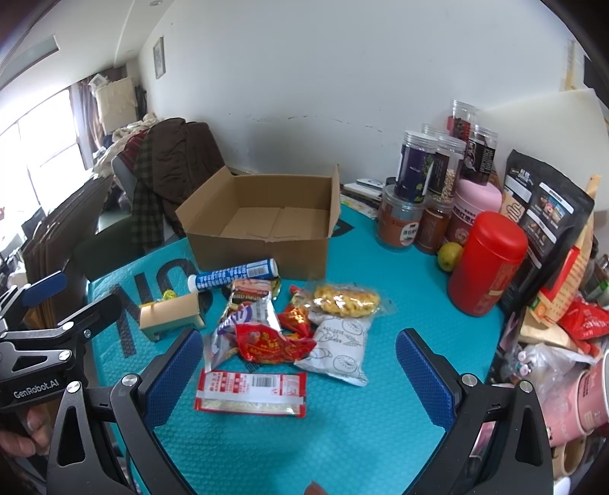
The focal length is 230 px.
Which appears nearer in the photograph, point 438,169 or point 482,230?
point 482,230

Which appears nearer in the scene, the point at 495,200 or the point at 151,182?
the point at 495,200

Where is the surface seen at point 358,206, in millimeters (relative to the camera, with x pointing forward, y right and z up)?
(560, 143, 132)

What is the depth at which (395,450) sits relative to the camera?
7.08 inches

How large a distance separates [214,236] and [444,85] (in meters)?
0.553

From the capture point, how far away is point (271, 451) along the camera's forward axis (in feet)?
0.620

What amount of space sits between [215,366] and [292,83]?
2.580 ft

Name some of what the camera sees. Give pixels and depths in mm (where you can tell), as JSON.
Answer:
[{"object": "red pouch", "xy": [270, 343], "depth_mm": 238}, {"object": "black bag", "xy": [548, 213]}, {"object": "red canister", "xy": [487, 263], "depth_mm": 247}, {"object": "white pouch", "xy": [339, 350], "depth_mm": 246}, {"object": "red-and-white flat packet", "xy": [251, 392], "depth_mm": 238}, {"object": "yellow snack bag", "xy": [345, 299], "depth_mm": 282}]

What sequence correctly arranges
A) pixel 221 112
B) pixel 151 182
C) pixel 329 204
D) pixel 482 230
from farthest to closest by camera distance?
pixel 221 112, pixel 151 182, pixel 329 204, pixel 482 230

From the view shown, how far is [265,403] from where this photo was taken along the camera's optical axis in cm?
22.8

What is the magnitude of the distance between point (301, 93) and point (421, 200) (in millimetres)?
533

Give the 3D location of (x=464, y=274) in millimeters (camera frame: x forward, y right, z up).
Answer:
(296, 252, -22)

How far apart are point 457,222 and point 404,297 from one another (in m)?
0.183

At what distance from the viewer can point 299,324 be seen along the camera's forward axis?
0.950 ft

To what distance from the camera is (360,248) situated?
43.7cm

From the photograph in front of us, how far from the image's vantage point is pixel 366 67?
42.5 centimetres

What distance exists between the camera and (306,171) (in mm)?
780

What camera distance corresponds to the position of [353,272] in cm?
39.0
